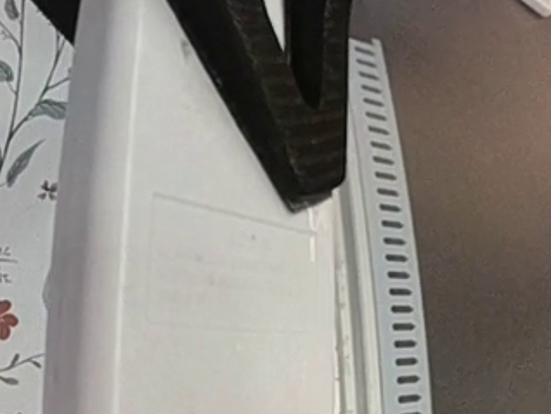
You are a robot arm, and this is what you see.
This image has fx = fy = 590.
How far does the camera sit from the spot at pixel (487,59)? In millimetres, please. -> 504
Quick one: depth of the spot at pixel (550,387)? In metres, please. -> 0.407
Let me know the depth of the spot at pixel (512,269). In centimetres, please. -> 42.3
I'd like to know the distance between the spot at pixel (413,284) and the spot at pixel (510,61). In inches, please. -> 11.0
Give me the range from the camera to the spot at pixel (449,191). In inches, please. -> 16.3
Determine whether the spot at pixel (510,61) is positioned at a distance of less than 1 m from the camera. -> yes
